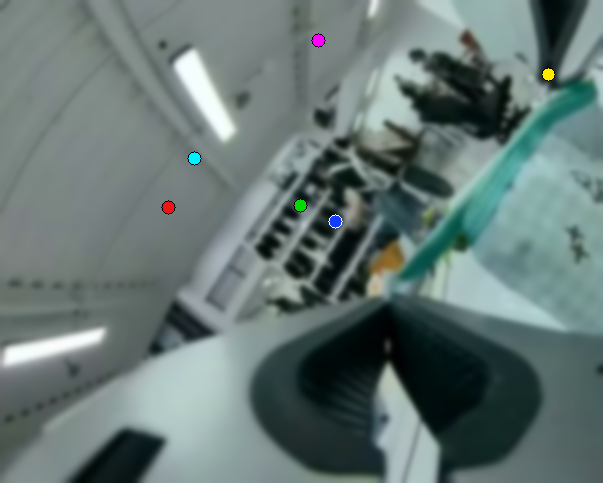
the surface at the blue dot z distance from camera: 2.9 metres
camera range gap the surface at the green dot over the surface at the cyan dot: 0.4 metres
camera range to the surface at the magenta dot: 2.6 metres
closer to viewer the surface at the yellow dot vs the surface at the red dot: The surface at the yellow dot
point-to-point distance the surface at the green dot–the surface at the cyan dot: 1.3 metres
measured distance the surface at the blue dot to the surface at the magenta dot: 2.5 metres
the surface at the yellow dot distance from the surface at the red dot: 3.1 metres
